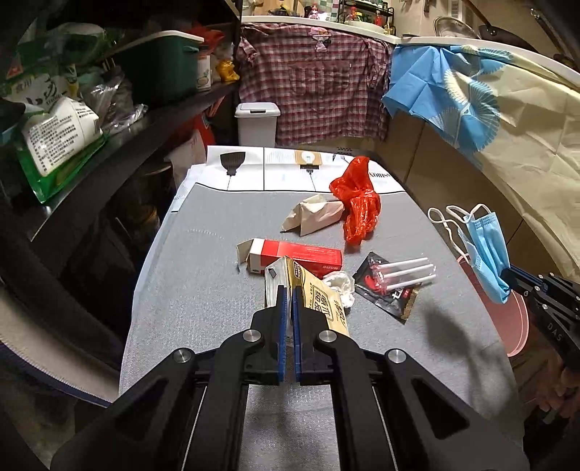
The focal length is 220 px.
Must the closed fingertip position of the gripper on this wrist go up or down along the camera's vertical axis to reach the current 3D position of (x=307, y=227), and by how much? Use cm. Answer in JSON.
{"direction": "up", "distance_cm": 4.7}

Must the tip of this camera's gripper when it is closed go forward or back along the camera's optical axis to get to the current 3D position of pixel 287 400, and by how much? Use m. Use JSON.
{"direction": "forward", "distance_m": 0.030}

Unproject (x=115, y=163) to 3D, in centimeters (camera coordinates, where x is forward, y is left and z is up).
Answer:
(17.3, 18.5, 7.6)

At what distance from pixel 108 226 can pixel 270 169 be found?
35.3 centimetres

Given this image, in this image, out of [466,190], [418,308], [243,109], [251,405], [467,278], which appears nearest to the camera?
[251,405]

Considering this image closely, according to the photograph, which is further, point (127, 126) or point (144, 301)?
point (127, 126)

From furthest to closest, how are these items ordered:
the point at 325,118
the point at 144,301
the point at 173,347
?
1. the point at 325,118
2. the point at 144,301
3. the point at 173,347

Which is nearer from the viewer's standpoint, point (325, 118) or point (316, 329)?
point (316, 329)

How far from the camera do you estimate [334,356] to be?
0.227 ft

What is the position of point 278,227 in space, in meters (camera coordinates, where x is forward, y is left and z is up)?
(0.330, 0.017, 0.013)

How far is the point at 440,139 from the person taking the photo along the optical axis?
662 mm

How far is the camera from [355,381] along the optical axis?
0.055m

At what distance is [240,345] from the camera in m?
0.072

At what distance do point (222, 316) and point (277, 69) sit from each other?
1.107 meters

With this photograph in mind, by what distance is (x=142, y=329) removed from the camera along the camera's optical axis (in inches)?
6.98

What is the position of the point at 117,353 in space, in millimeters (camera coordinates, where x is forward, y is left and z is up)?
(154, 179, -122)

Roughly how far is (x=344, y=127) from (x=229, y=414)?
128.0cm

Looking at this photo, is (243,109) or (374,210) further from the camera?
(243,109)

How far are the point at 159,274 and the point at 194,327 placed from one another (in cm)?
8.0

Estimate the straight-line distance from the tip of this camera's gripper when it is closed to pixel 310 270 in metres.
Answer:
0.123

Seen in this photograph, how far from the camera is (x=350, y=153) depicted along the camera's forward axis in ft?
4.136

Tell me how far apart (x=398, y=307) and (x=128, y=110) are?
48.4 centimetres

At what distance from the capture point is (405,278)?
26.4 cm

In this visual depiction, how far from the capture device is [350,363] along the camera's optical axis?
0.206 ft

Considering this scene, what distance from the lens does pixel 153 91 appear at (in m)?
0.310

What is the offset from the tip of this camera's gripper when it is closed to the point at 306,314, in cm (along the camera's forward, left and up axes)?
(-3.7, -0.7, 0.1)

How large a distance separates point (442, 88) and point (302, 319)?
879 millimetres
